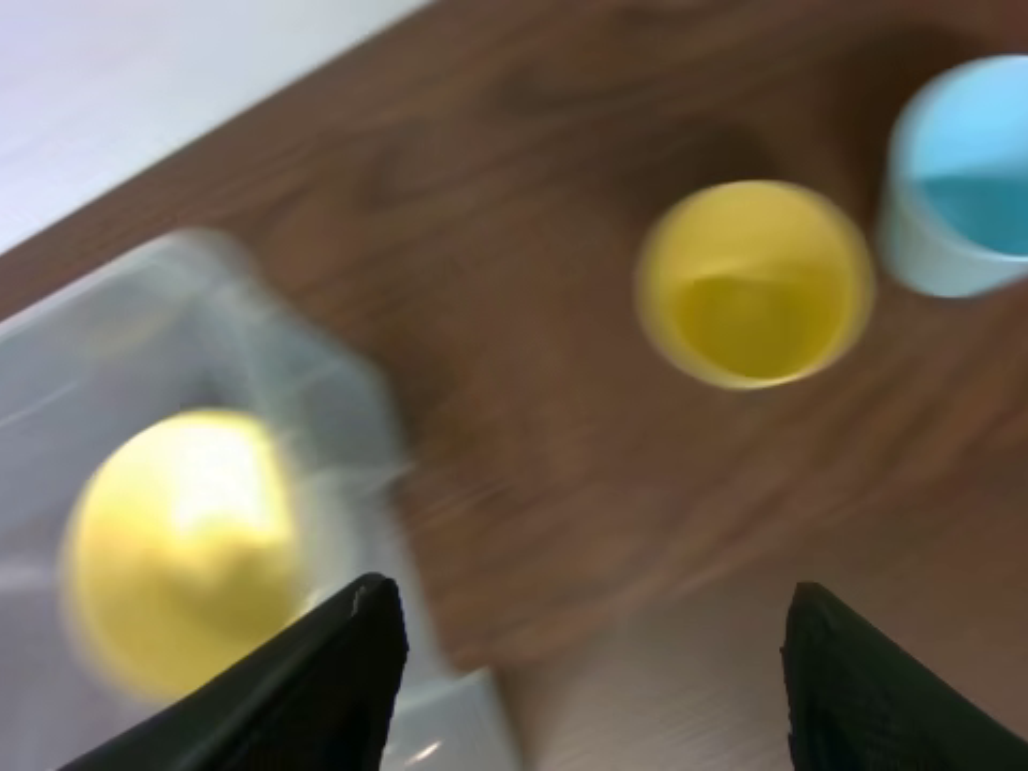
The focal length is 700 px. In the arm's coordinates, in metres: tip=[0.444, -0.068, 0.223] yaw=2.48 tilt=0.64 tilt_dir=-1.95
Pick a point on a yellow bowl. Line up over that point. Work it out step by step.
Yellow bowl: pixel (754, 268)
Going straight down, the gripper lands at: (691, 551)
Gap right in the picture ≈ 0.032 m
Gap up in the picture ≈ 0.129 m
Picture right, in the arm's axes = (cos(yaw), sin(yaw)) = (cos(2.48), sin(2.48)) = (-0.789, 0.614)
Picture up, in the arm's axes = (-sin(yaw), cos(yaw)) = (-0.614, -0.789)
Move = gap right · picture right + gap up · picture up = 0.032 · (-0.789, 0.614) + 0.129 · (-0.614, -0.789) = (-0.104, -0.082) m
Goal = tip + move = (0.444, -0.068) + (-0.104, -0.082) = (0.340, -0.150) m
Length of the move = √((-0.104)² + (-0.082)²) = 0.132 m
Already lined up (within 0.02 m)? 0.132 ≥ 0.02, so no
